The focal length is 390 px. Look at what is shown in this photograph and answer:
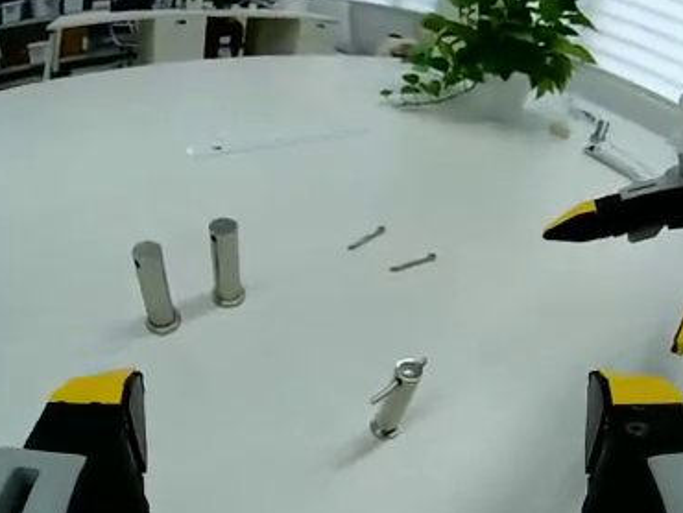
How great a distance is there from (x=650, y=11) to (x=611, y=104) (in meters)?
0.662

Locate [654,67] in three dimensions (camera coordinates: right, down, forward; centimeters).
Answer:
(181.6, -102.7, 150.8)

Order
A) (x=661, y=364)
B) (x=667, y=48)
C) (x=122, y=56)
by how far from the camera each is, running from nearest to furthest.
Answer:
(x=661, y=364) → (x=667, y=48) → (x=122, y=56)

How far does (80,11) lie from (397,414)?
529.0 centimetres

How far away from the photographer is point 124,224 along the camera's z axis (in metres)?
0.332

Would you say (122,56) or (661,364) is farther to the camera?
(122,56)

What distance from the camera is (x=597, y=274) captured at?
0.376 meters

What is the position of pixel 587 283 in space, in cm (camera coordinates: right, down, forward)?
(26.4, 3.7, 36.0)

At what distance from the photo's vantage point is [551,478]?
0.192 m

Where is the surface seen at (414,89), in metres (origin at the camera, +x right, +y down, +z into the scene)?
(0.146, -0.333, 0.722)

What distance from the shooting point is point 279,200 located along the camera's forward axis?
405mm

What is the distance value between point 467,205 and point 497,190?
82 mm

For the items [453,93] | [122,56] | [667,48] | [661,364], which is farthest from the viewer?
[122,56]

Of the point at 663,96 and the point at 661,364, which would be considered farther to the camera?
the point at 663,96

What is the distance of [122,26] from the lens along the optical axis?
10.290 ft

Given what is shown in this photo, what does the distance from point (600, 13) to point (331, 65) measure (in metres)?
1.942

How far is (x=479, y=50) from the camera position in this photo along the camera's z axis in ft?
2.378

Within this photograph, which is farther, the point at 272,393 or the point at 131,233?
the point at 131,233

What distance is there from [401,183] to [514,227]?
15.0cm

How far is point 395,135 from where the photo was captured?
0.619 m

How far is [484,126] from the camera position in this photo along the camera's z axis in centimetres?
75.8

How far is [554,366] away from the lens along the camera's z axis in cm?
26.8

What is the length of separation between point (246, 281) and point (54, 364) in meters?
0.165
